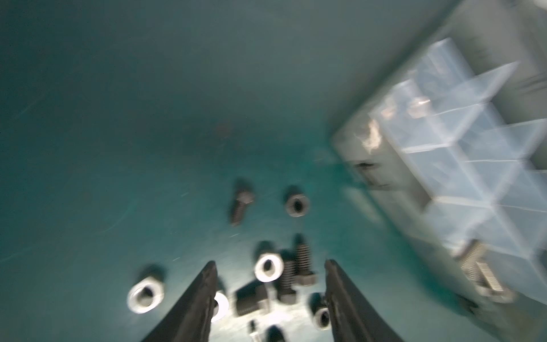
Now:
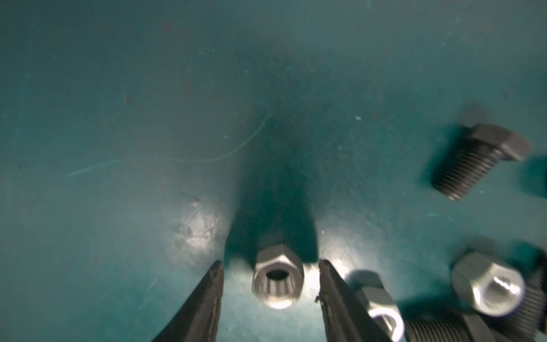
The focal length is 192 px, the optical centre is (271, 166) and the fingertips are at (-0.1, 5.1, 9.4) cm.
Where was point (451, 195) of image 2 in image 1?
[233, 224]
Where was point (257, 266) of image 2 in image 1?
[136, 291]
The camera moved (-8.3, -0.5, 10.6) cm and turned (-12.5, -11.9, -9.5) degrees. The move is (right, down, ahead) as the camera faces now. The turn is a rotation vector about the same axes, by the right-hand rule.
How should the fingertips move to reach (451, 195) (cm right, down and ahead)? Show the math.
Same point in image 1: (233, 224)
Lens distortion: small
Without the rotation = (233, 224) rotated by (12.5, 11.9, 9.5) degrees = (269, 176)
Disparity in x = 269 − 451 = -182 px
Pixels from centre = 269 − 271 = -2 px
Depth = (focal length × move right − pixels from centre × move ahead) / disparity = (192 × (-8.3) − (-2) × 10.6) / (-182) = (-1593.6 − (-21.2)) / (-182) = -1572.4 / (-182) = 8.6 cm
Right of the camera ≈ 8.2 cm
Down from the camera ≈ 1.2 cm
From the fingertips = (right, down, depth) − fingertips = (8.2, 1.2, 8.6) − (-0.1, 5.1, 9.4) = (8.3, -3.9, -0.8) cm
If I closed now, would that point be between the fingertips? no
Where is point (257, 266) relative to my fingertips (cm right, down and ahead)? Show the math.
Same point in image 1: (136, 291)
Lens distortion: small
Without the rotation = (136, 291) rotated by (12.5, 11.9, 9.5) degrees = (186, 213)
Disparity in x = 186 − 257 = -71 px
Pixels from centre = 186 − 271 = -85 px
Depth = (focal length × move right − pixels from centre × move ahead) / disparity = (192 × (-8.3) − (-85) × 10.6) / (-71) = (-1593.6 − (-901)) / (-71) = -692.6 / (-71) = 9.8 cm
Right of the camera ≈ -0.7 cm
Down from the camera ≈ 4.8 cm
From the fingertips = (right, down, depth) − fingertips = (-0.7, 4.8, 9.8) − (-0.1, 5.1, 9.4) = (-0.6, -0.3, 0.4) cm
If I closed now, would that point be between the fingertips? yes
